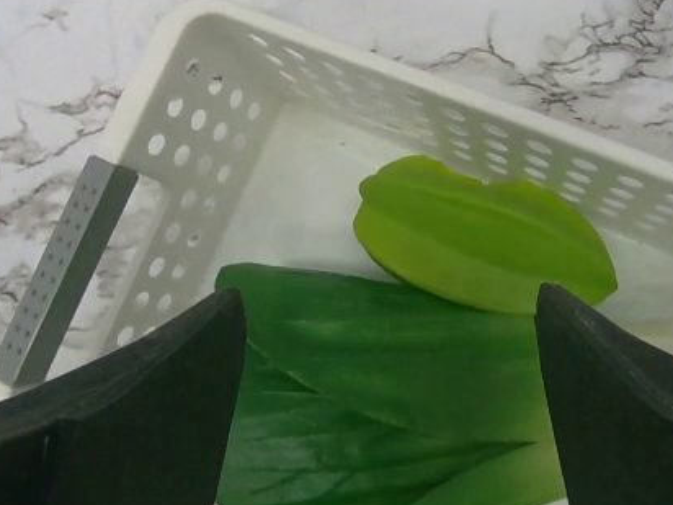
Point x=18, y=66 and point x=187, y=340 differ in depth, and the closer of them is point x=187, y=340.
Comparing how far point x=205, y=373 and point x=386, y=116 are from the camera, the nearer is point x=205, y=373.
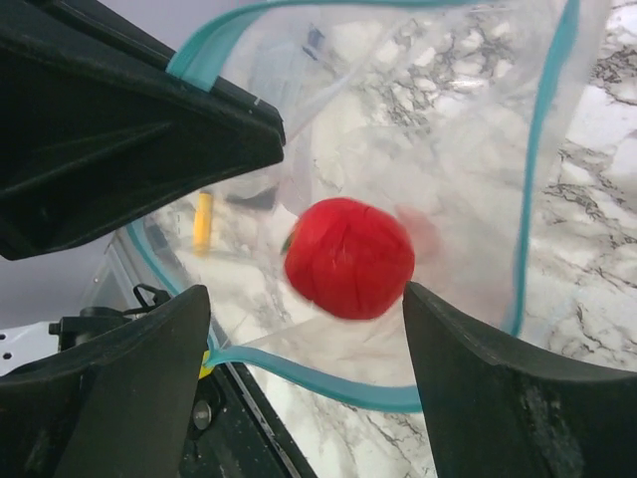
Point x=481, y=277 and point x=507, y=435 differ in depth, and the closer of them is point x=507, y=435.
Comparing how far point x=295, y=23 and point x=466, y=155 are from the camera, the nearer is point x=466, y=155.
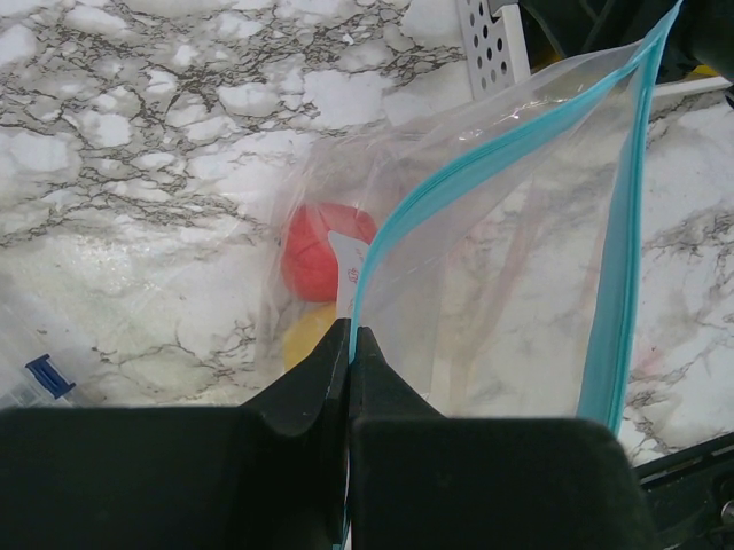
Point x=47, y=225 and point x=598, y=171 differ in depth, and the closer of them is point x=47, y=225.
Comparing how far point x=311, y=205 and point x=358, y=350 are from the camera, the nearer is point x=358, y=350.
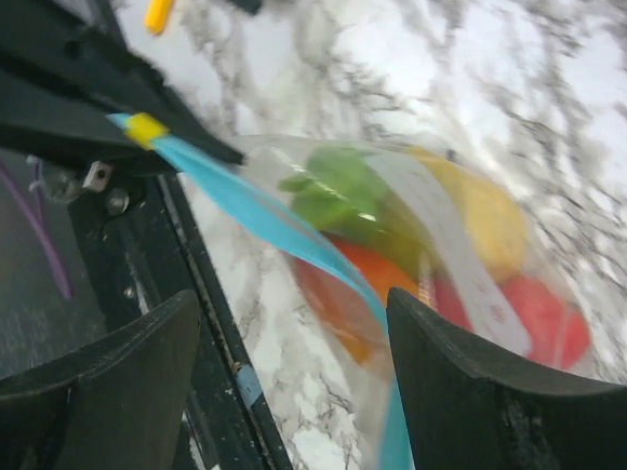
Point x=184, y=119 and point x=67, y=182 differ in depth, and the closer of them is point x=184, y=119.
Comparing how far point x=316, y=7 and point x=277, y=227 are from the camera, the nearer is point x=277, y=227.
